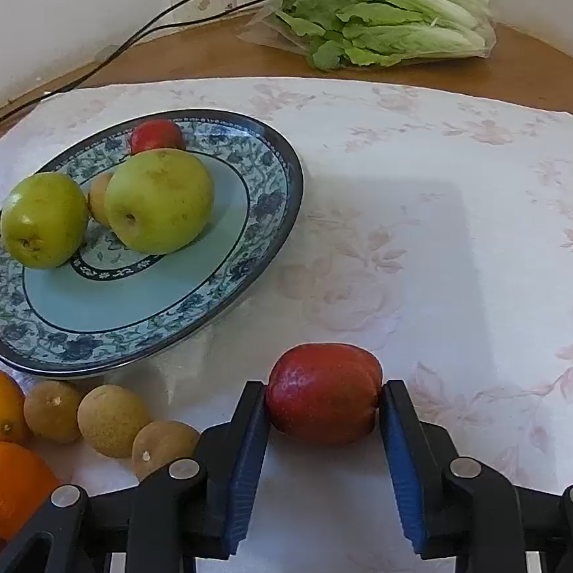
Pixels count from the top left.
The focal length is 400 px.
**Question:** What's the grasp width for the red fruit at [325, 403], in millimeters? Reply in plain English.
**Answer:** A grasp on the red fruit at [325, 403] requires a jaw opening of about 32 millimeters.

